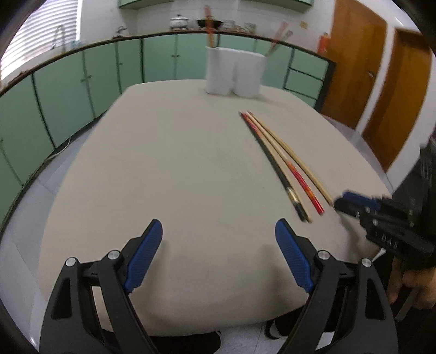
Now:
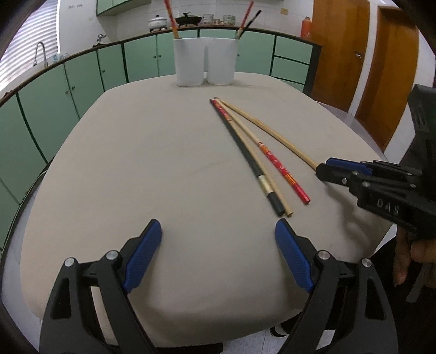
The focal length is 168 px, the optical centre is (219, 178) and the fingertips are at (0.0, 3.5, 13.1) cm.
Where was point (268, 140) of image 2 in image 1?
[293, 158]
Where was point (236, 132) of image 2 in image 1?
[267, 148]
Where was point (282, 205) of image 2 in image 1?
[305, 213]
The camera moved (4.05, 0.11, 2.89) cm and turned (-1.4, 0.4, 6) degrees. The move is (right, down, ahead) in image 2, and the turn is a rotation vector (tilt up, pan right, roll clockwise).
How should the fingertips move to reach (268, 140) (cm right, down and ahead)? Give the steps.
In image 1: (293, 158)
Lens distortion: too large to triangulate
Estimated depth: about 20.0 cm
Right of the camera: about 6.2 cm
Down from the camera: about -4.8 cm
From the fingertips = (right, down, depth) - fingertips = (6.2, -4.8, 20.0) - (0.0, 3.5, 13.1) = (6.2, -8.3, 6.9) cm
Is that point where the fingertips would close? no
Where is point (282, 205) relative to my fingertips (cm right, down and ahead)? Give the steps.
In image 1: (305, 213)
Lens distortion: too large to triangulate
Estimated depth: about 12.7 cm
Right of the camera: about 5.1 cm
Down from the camera: about 2.2 cm
From the fingertips = (right, down, depth) - fingertips = (5.1, 2.2, 12.7) - (0.0, 3.5, 13.1) = (5.1, -1.3, -0.4) cm
Is that point where the fingertips would close? no
